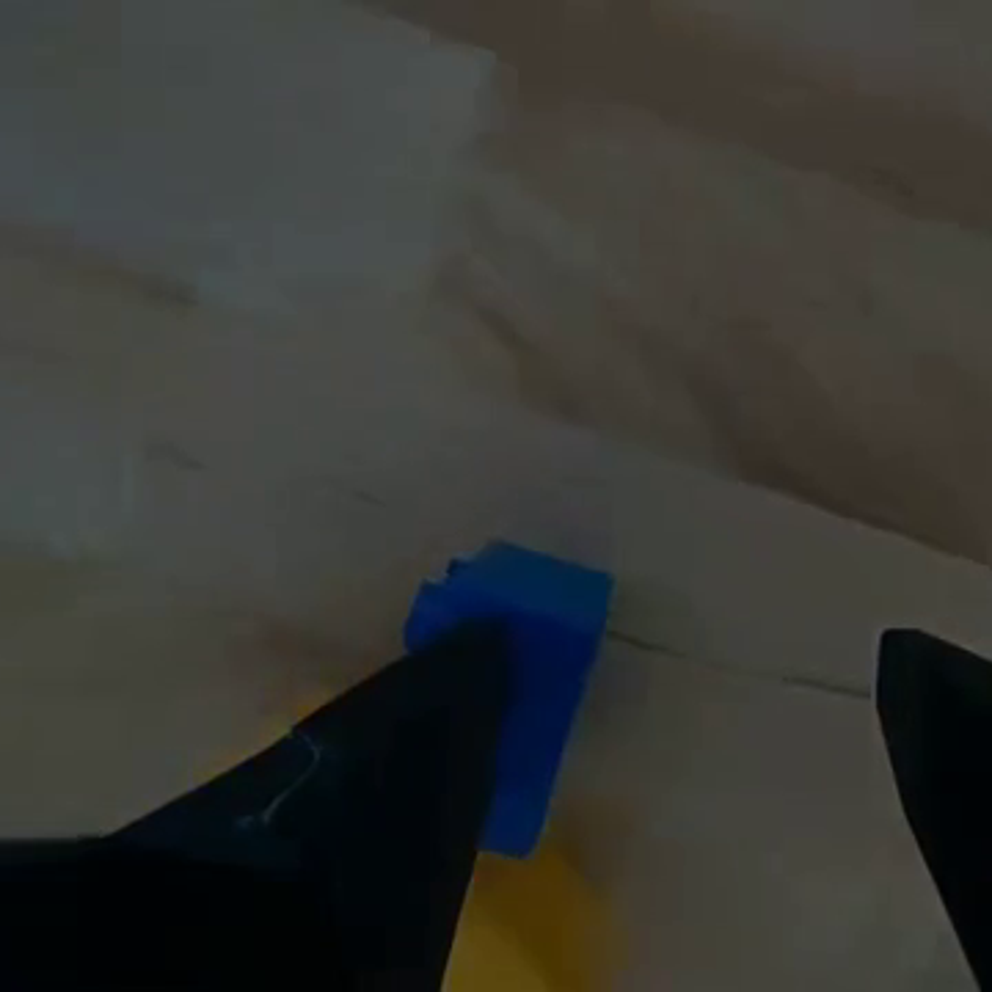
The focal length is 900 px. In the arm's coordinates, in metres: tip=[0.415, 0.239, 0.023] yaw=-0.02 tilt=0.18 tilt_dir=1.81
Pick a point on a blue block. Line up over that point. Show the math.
Blue block: pixel (527, 640)
Where the gripper would land: (695, 592)
Gap right in the image ≈ -0.021 m
Gap up in the image ≈ 0.001 m
Image right, in the arm's axes = (cos(yaw), sin(yaw)) = (cos(-0.02), sin(-0.02)) = (1.000, -0.020)
Image up, in the arm's axes = (-sin(yaw), cos(yaw)) = (0.020, 1.000)
Move = gap right × image right + gap up × image up = -0.021 × (1.000, -0.020) + 0.001 × (0.020, 1.000) = (-0.021, 0.001) m
Goal = tip + move = (0.415, 0.239) + (-0.021, 0.001) = (0.394, 0.240) m
Length of the move = √((-0.021)² + 0.001²) = 0.021 m
Lined up already (within 0.02 m)? 0.021 ≥ 0.02, so no
